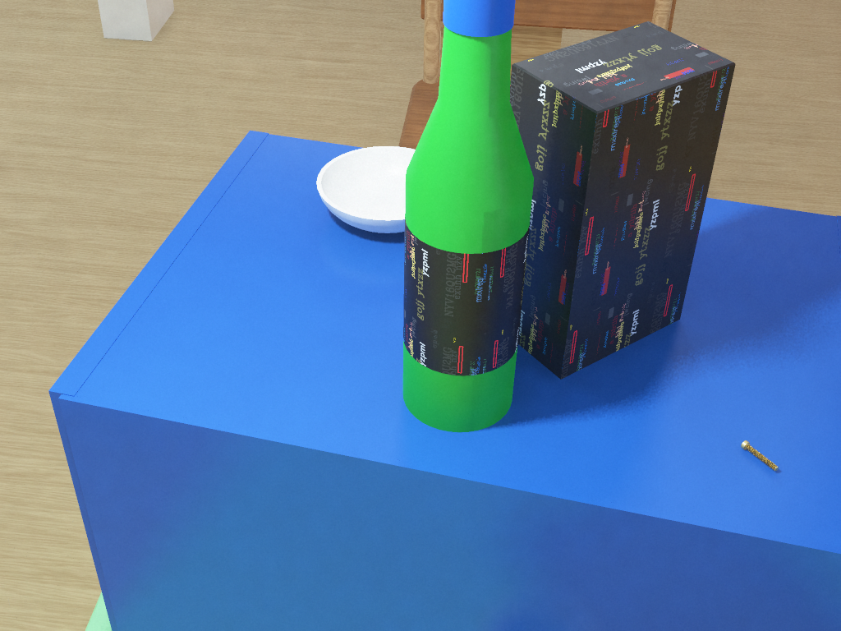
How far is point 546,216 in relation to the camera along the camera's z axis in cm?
55.8

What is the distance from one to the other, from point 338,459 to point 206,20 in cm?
286.7

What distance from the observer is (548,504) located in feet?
1.766

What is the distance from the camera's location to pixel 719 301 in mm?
661

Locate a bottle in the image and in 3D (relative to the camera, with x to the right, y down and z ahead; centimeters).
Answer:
(466,230), at (2.1, -3.8, 48.9)

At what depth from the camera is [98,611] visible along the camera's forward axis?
2.724ft

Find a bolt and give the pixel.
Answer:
(758, 455)

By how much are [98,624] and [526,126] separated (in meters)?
0.524

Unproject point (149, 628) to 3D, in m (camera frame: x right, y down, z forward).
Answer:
(-0.176, 0.204, 0.702)

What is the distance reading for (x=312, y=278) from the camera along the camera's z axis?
0.672 metres

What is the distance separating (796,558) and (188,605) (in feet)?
1.200

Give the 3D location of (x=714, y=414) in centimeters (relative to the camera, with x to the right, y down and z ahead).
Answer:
(15.9, 5.3, 58.3)

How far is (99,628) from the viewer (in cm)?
81.9

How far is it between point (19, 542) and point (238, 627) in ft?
3.678

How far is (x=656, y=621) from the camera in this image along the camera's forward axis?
57.3 centimetres

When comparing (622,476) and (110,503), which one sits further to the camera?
(110,503)

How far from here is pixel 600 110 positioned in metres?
0.500

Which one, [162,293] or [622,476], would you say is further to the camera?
[162,293]

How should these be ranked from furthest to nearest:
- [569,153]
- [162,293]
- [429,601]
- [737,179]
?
1. [737,179]
2. [162,293]
3. [429,601]
4. [569,153]
